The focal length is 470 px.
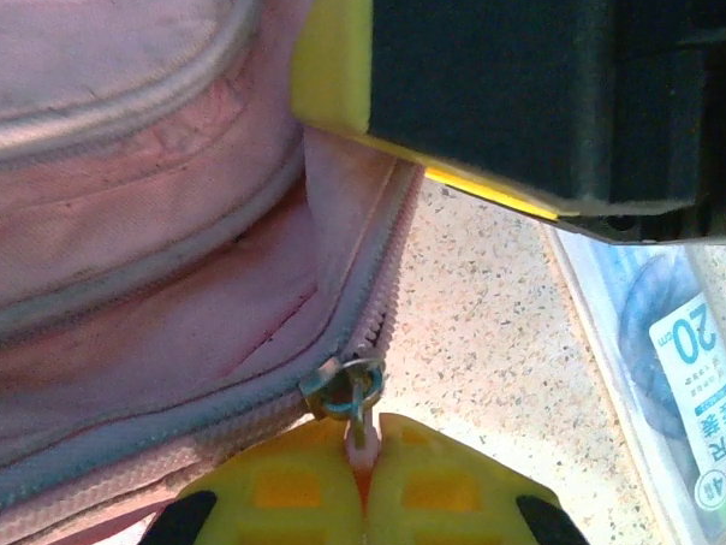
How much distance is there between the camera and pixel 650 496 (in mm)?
246

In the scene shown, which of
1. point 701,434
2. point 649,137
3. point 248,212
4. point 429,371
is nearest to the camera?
point 649,137

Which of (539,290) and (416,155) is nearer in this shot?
(416,155)

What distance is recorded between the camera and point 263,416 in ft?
0.29

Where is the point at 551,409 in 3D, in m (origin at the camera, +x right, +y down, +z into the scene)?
(0.092, 0.067, 0.230)

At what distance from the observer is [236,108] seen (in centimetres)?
12.5

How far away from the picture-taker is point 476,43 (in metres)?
0.06

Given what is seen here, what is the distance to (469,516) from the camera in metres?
0.06

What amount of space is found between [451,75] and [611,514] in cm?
25.8

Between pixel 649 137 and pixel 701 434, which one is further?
pixel 701 434

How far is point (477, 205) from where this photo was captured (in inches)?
8.69

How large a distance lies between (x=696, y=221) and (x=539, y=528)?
5.3cm

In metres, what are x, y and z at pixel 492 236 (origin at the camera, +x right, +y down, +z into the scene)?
(0.061, -0.017, 0.223)

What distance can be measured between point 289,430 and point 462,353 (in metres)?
0.14

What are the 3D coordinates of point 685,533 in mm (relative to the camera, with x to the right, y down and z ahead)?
(173, 140, 251)

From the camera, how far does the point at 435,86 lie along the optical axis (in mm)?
66

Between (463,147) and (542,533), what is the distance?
0.05 m

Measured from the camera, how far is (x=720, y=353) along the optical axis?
26.1cm

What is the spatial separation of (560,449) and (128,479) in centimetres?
20.8

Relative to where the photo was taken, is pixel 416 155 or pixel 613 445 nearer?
pixel 416 155

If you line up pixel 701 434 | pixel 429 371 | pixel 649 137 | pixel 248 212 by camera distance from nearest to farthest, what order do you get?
pixel 649 137
pixel 248 212
pixel 429 371
pixel 701 434

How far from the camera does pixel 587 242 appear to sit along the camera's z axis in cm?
23.9

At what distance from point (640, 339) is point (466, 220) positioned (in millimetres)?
116
